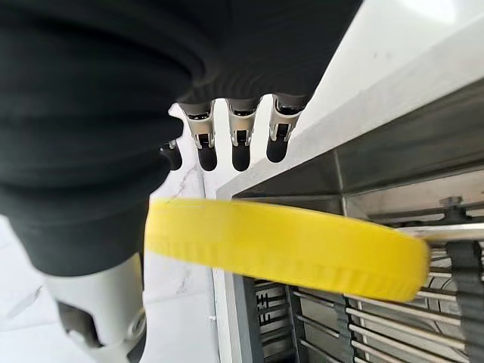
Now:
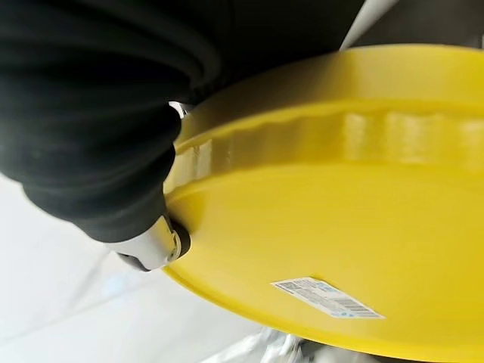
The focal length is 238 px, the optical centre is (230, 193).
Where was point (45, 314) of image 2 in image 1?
out of view
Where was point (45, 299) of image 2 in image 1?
out of view
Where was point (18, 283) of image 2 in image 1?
out of view
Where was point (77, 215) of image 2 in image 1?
on the gripper
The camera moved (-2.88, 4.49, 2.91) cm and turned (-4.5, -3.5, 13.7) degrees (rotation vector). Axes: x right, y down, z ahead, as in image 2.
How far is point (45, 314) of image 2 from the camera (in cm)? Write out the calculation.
Match in image 1: out of view, so can't triangulate
Depth by eye ≈ 32.2 cm
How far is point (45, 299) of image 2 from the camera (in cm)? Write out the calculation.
Match in image 1: out of view, so can't triangulate
Depth by eye ≈ 32.2 cm
